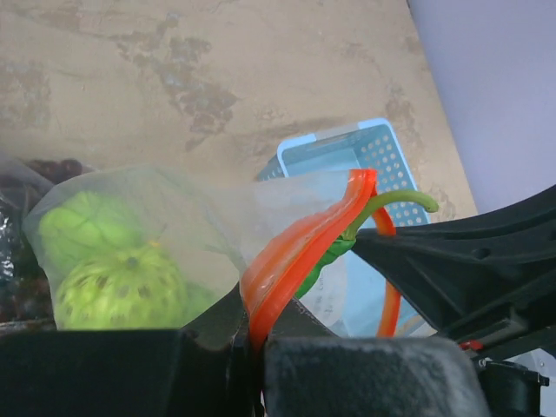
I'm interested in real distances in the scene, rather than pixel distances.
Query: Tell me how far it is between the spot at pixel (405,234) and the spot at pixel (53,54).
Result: 42.5 centimeters or so.
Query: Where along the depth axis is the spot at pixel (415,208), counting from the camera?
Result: 50.3 centimeters from the camera.
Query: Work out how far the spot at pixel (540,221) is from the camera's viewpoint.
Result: Estimated at 17.0 centimeters.
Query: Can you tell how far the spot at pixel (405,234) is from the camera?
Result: I'd say 21.3 centimeters.
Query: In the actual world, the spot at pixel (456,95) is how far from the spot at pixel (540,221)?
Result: Around 67.5 centimeters.
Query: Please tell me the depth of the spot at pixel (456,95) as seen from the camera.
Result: About 73.9 centimeters.
